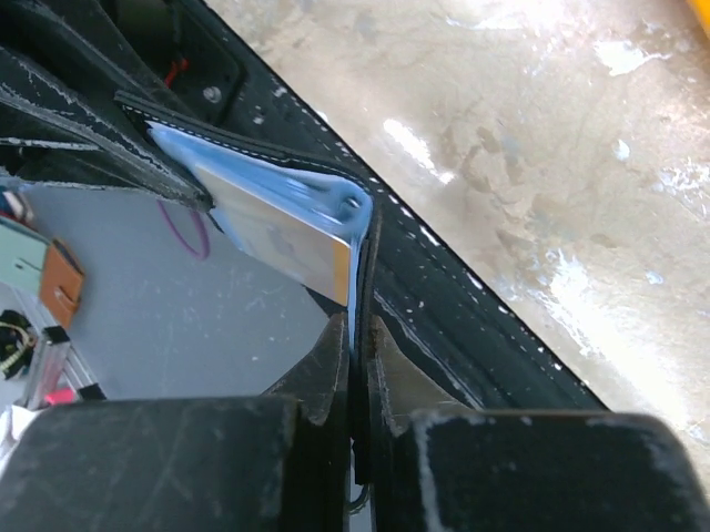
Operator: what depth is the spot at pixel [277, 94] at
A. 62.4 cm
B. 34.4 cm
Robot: B
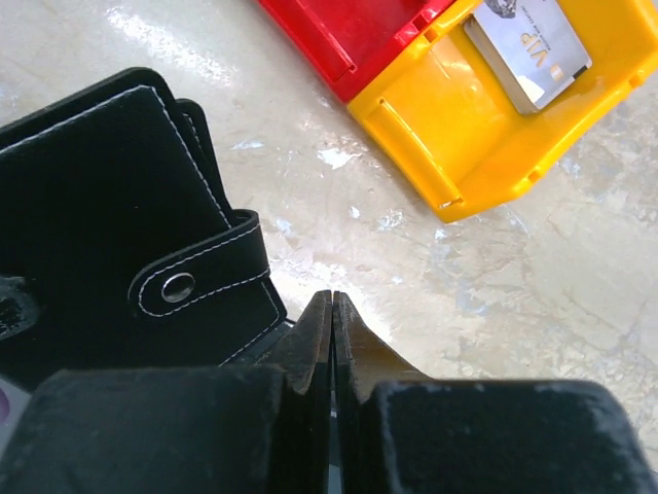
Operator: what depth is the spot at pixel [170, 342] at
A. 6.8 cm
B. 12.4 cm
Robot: B
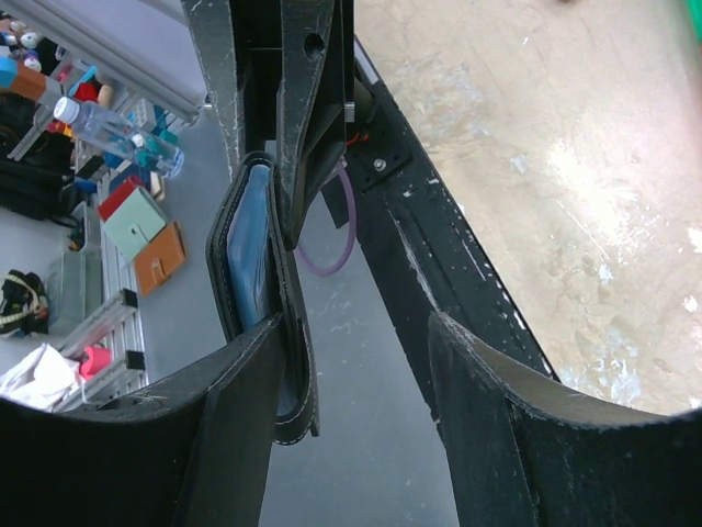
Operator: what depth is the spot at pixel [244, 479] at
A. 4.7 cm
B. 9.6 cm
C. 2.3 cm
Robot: B
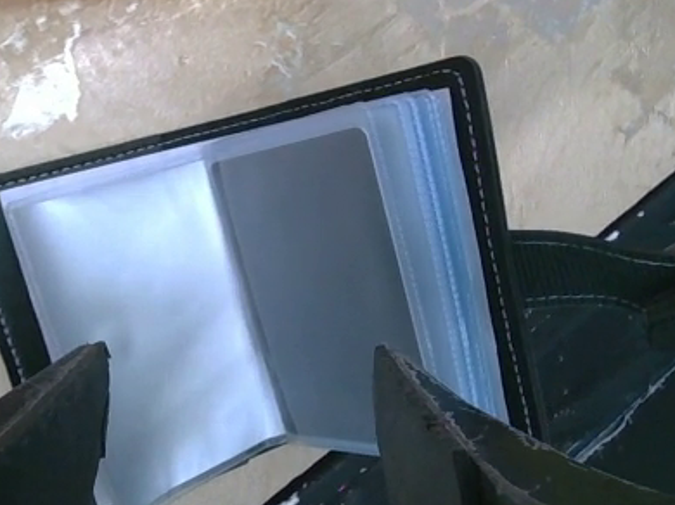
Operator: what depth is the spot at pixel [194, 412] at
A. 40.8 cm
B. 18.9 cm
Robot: B
